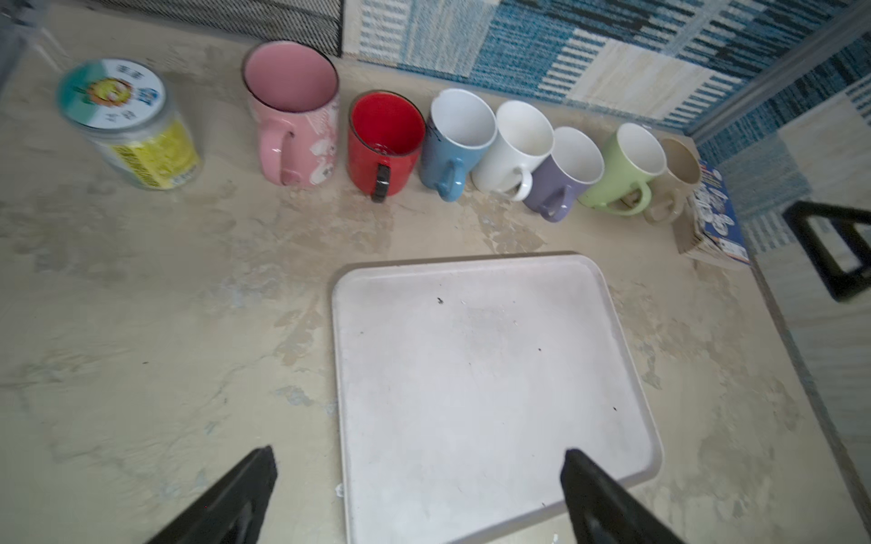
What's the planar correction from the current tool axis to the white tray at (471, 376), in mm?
right 64mm and down 179mm
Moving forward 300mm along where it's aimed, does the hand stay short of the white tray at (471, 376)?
no
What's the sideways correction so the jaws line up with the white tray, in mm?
right 64mm
